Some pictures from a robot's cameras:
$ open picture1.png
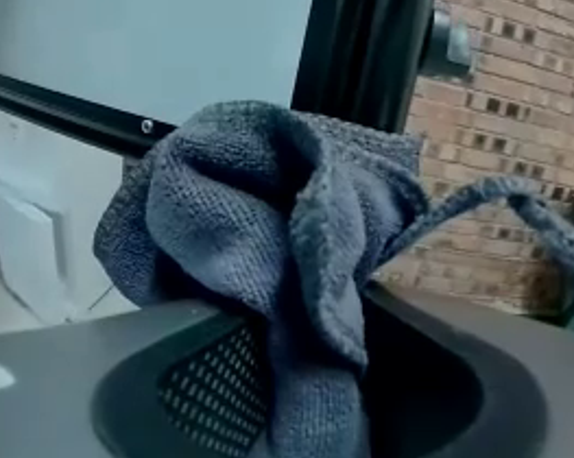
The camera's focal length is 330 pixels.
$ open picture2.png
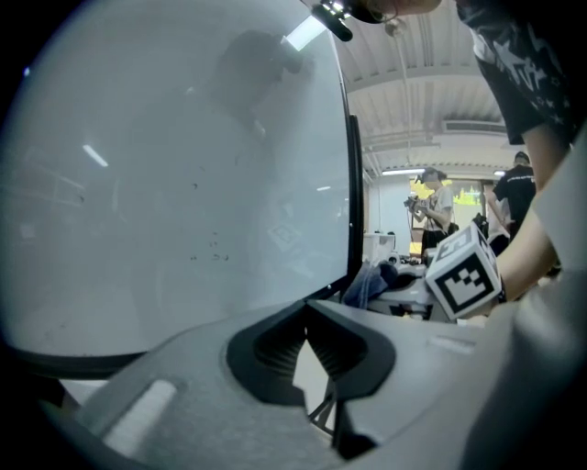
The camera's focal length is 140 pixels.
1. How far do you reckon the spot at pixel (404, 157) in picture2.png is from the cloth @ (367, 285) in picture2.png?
I'd say 339.9 cm.
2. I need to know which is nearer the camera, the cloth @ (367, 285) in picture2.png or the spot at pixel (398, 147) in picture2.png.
Looks like the cloth @ (367, 285) in picture2.png.
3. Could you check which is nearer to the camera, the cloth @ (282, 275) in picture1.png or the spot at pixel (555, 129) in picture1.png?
the cloth @ (282, 275) in picture1.png
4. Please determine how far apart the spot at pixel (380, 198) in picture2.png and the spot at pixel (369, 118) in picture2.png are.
216.1 cm
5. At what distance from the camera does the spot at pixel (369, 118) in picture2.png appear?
It's about 158.7 cm away.
